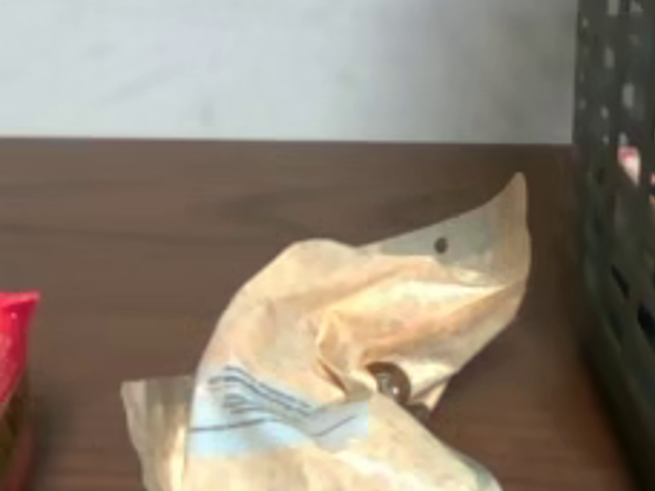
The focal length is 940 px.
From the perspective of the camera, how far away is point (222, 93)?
0.62 m

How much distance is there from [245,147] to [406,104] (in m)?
0.11

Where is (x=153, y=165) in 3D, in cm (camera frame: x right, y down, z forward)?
(-10.8, -5.0, 59.7)

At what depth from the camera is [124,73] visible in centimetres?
61.3

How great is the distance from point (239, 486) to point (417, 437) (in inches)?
2.39

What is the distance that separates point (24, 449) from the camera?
1.082 feet

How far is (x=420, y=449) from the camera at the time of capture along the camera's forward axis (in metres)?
0.30

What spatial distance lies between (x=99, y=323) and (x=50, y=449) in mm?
88

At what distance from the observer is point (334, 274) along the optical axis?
0.38 m

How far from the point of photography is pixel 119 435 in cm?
37.2

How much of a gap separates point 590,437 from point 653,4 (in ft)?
0.57

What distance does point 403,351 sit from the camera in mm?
371

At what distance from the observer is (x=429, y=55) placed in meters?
0.60

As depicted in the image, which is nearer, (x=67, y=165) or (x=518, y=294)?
(x=518, y=294)

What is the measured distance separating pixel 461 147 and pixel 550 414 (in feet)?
0.91

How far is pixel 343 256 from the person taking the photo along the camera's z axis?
1.277ft

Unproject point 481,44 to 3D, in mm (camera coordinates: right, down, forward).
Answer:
(99, -129, 600)

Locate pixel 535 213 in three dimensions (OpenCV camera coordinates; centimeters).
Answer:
(12.3, -1.8, 54.4)

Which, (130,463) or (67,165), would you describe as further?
(67,165)

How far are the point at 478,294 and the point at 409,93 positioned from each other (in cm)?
27.7
